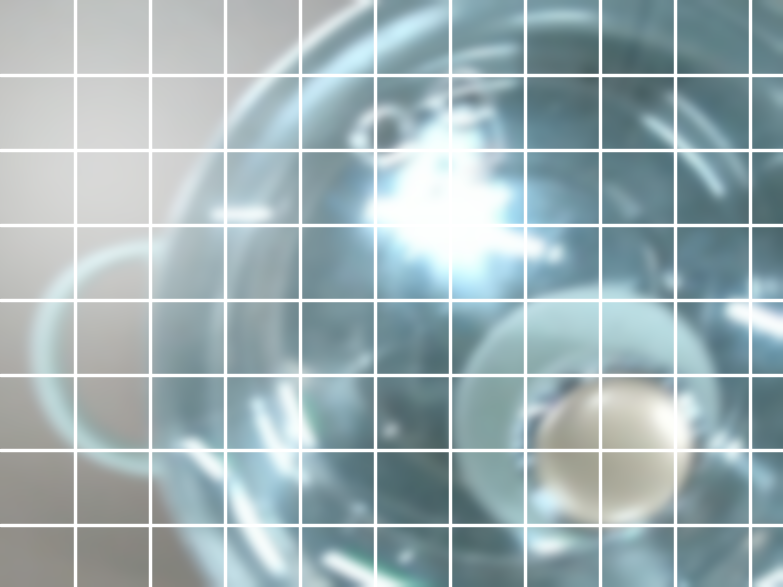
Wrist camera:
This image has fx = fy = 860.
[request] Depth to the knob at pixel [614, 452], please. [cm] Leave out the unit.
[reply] 19.7
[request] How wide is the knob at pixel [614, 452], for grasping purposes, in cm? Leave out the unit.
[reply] 3.7
